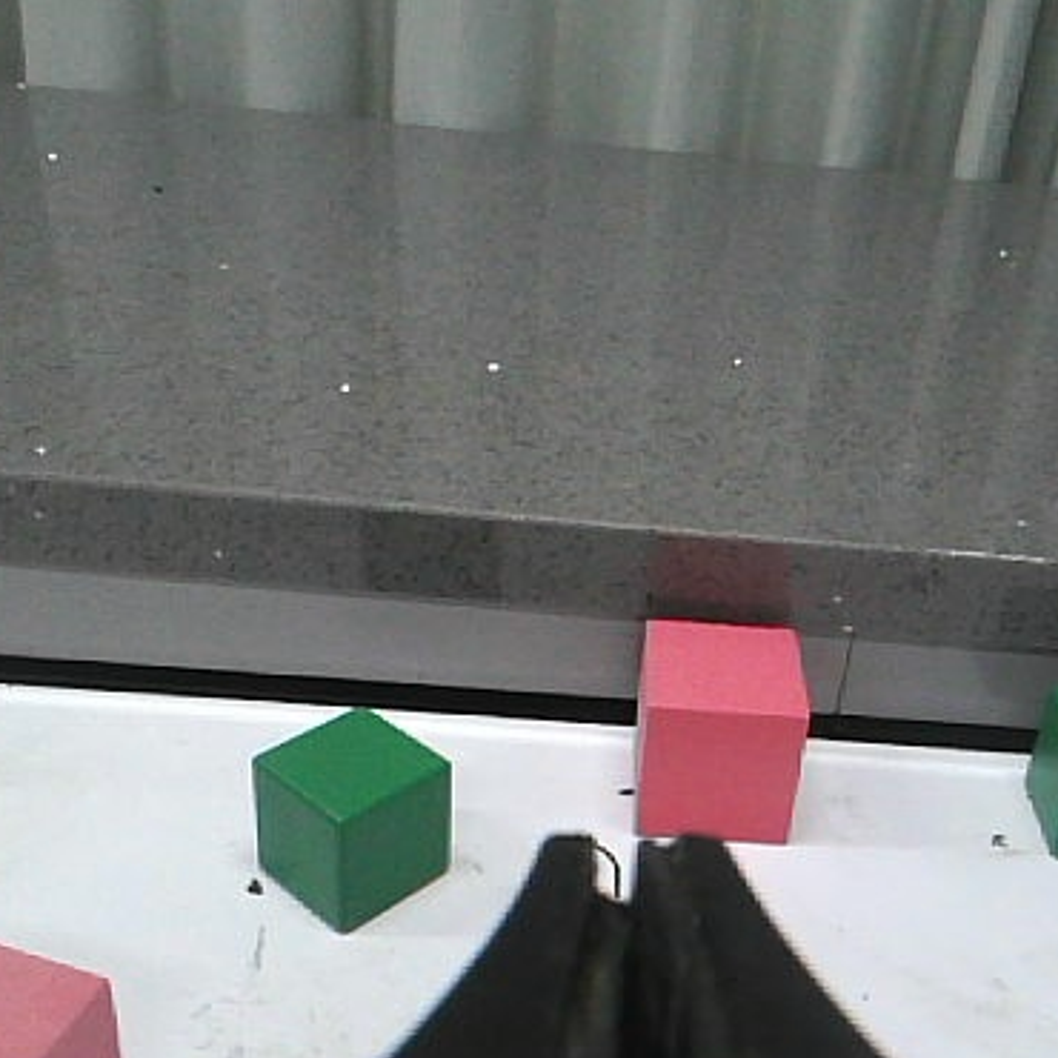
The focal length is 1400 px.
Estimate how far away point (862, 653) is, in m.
0.571
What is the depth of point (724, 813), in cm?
52.0
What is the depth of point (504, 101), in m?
1.066
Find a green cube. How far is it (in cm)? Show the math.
Pixel: (350, 796)
Endpoints: (264, 867), (445, 758)
Size in the image = √((445 − 264)² + (867 − 758)²) = 211 px
Physical size ≈ 7.4 cm
Distance from the camera = focal length × physical size ÷ size in the image = 1400 × 7.4 ÷ 211 = 49.1 cm
